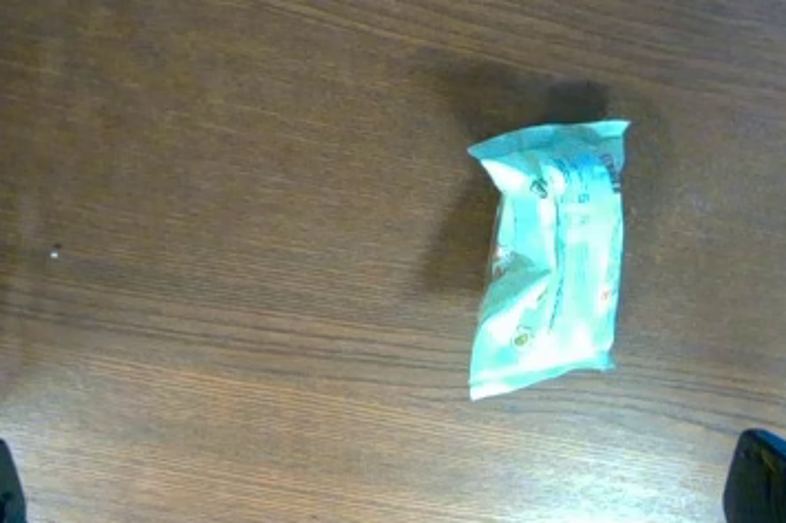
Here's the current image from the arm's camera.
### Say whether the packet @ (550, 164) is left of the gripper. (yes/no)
no

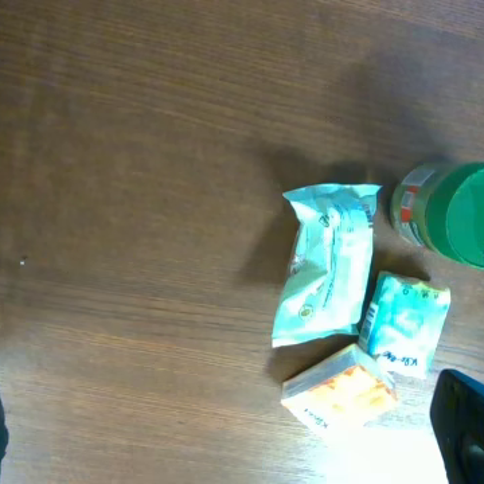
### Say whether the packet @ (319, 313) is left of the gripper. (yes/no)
no

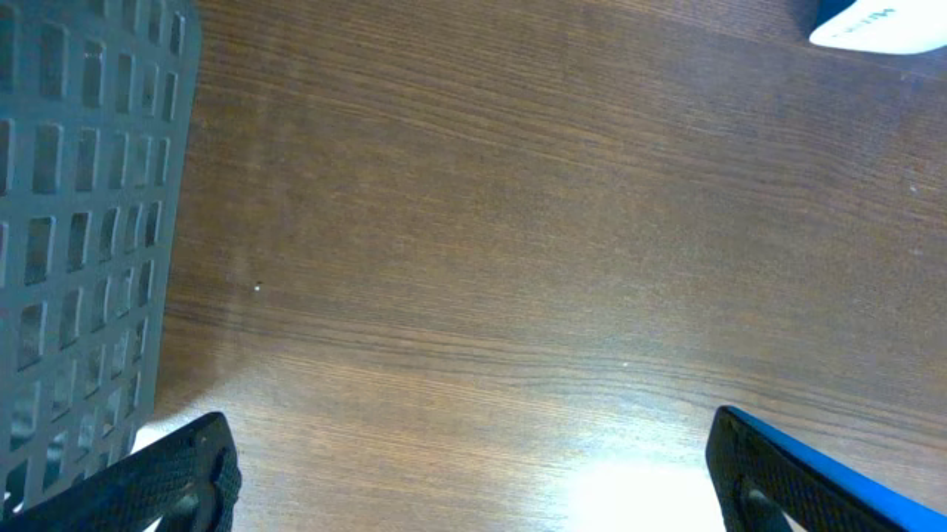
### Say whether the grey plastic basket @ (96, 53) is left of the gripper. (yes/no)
yes

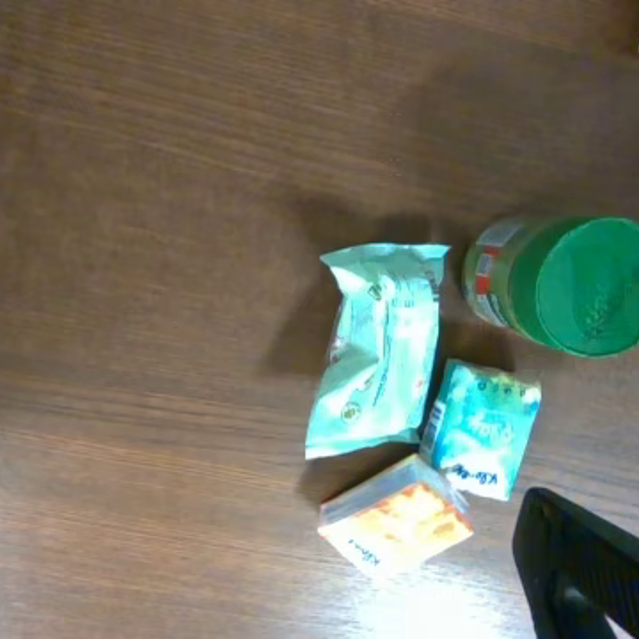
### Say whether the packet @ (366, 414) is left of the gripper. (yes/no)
no

